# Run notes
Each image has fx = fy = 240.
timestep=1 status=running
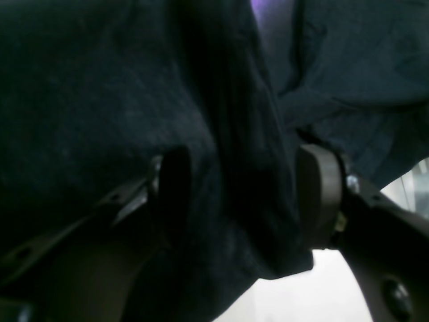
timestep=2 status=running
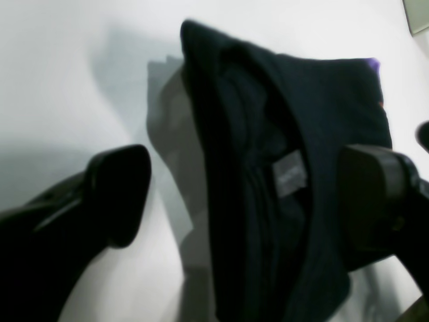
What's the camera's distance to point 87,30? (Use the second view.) 14.9 cm
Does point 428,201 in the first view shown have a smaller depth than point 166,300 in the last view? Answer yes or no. no
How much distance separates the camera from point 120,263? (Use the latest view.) 13.0 cm
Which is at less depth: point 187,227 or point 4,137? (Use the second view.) point 4,137
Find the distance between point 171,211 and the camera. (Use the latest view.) 14.9 cm
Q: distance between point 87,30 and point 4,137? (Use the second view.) 7.2 cm
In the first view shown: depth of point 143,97 12.3 cm
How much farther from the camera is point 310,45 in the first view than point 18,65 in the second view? 3.8 cm
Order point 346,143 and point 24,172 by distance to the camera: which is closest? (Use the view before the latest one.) point 24,172
